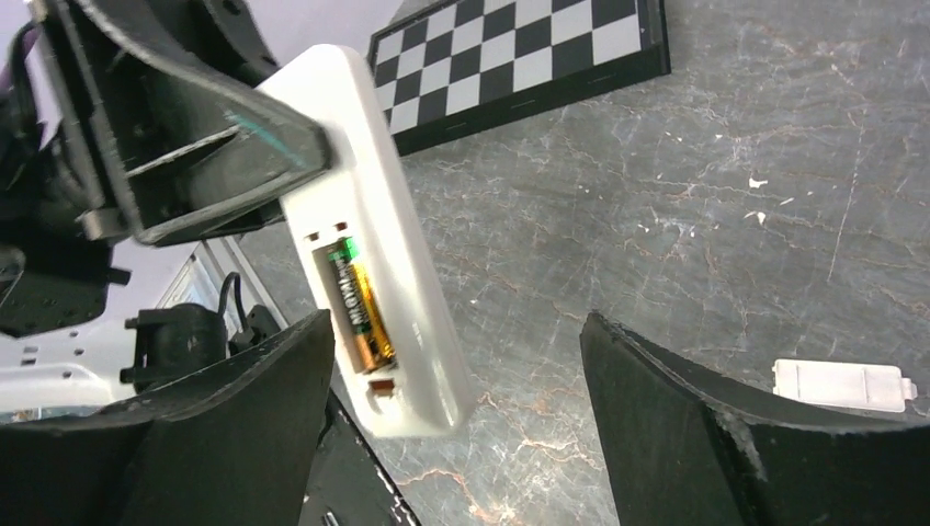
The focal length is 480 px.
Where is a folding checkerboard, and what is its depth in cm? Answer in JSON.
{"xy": [483, 63], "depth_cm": 44.2}
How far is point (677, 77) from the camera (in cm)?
37.3
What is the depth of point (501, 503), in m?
0.342
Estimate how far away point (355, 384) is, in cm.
16.4
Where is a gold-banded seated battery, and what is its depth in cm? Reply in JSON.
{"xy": [373, 344], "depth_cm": 15.7}
